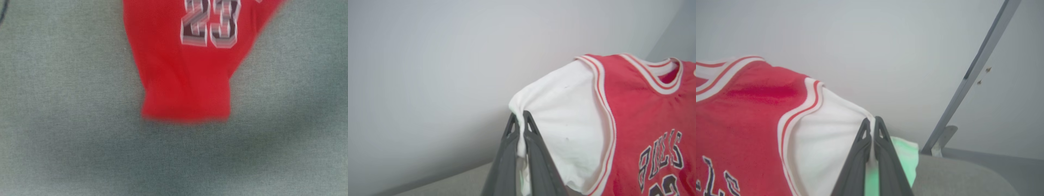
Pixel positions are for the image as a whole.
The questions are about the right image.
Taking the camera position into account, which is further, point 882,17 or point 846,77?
point 846,77

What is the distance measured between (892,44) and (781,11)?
0.674 feet

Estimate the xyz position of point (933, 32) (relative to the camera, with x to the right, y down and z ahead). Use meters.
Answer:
(0.112, -0.115, 0.234)

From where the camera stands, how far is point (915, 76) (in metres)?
0.299

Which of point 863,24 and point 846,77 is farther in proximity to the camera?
point 846,77

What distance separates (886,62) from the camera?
0.283 m

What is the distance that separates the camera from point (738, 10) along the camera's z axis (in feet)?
0.752

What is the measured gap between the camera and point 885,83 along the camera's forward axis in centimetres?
32.1

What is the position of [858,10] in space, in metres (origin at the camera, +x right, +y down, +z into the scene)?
(-0.019, -0.145, 0.221)

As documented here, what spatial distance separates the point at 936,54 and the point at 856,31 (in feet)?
0.526

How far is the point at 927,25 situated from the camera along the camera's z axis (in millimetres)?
227

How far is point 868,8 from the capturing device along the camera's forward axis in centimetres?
21.8

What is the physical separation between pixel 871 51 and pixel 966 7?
0.561ft

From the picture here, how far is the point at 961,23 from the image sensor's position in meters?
0.218

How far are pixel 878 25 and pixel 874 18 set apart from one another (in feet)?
0.043

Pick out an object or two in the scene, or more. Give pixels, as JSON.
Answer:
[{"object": "grey metal bar", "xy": [973, 73]}]

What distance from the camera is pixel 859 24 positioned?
236 millimetres
